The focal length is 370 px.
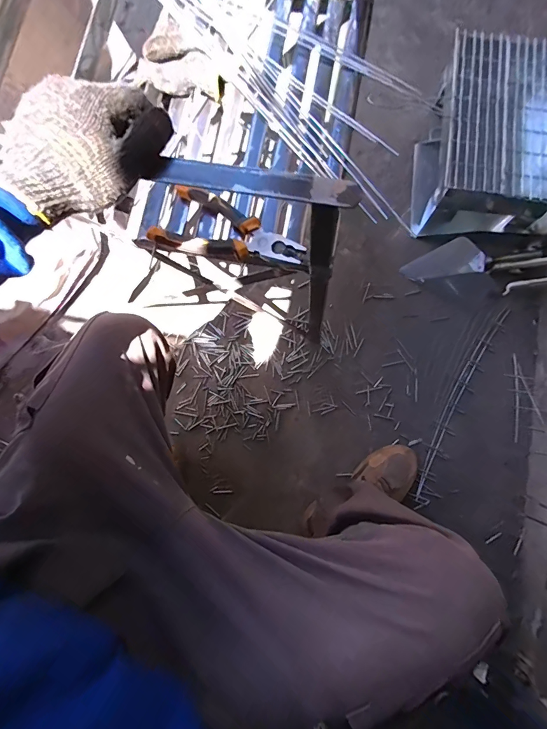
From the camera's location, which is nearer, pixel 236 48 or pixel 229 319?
pixel 236 48

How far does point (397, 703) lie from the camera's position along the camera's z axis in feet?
1.020

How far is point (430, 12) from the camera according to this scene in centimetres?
105.4

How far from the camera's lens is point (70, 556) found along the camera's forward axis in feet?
1.199

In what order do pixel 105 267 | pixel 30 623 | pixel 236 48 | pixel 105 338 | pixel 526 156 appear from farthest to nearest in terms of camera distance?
pixel 105 267 > pixel 526 156 > pixel 236 48 > pixel 105 338 > pixel 30 623

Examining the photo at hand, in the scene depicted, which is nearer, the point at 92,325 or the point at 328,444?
the point at 92,325

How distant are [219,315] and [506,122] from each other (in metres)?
0.745

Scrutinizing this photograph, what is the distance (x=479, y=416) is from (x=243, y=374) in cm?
53.8

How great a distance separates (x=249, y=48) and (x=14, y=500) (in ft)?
2.139

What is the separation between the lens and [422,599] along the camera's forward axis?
0.328 meters

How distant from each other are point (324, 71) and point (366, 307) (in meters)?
0.484

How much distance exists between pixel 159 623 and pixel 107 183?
1.284 ft

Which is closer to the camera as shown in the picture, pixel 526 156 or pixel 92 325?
pixel 92 325

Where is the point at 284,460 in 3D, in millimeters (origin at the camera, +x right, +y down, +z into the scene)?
(25, 214, 827)

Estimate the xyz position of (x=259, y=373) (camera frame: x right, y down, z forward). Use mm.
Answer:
(-32, 20, 862)

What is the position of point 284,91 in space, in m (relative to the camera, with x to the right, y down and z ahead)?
(0.015, -0.377, 0.513)

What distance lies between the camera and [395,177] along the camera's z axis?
951 millimetres

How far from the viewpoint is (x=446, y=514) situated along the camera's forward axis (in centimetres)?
81.8

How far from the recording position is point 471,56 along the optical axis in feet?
2.624

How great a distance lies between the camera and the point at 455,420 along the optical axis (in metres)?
0.832

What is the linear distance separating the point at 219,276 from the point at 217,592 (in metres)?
0.713

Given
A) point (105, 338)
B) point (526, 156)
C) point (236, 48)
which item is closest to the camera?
point (105, 338)

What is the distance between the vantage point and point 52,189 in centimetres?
29.5
